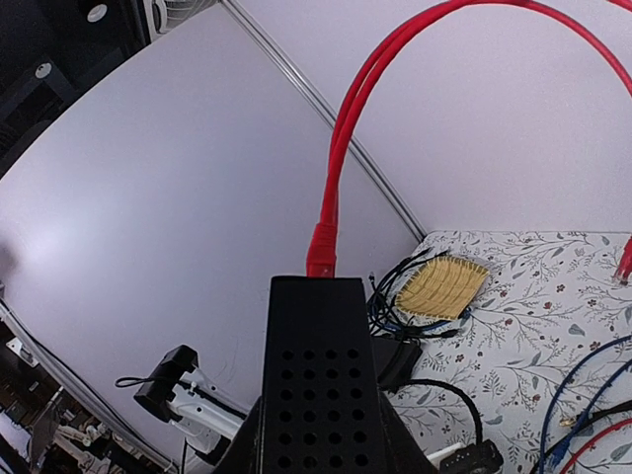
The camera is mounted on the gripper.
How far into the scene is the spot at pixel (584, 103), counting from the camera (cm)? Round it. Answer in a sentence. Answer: The spot at pixel (584, 103) appears at a camera distance of 36 centimeters.
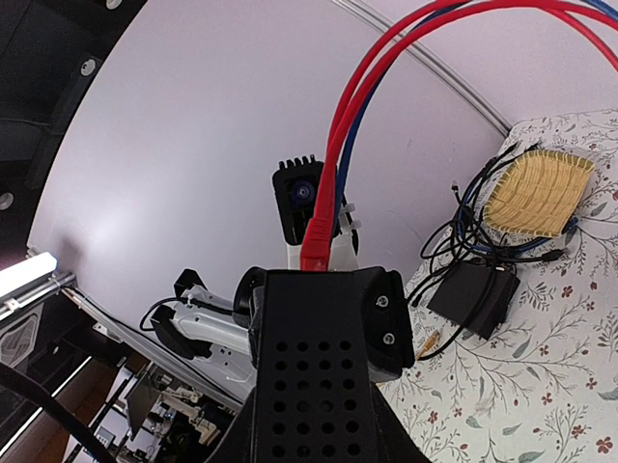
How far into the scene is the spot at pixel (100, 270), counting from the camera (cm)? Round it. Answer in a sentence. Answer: The spot at pixel (100, 270) appears at a camera distance of 76 centimeters.
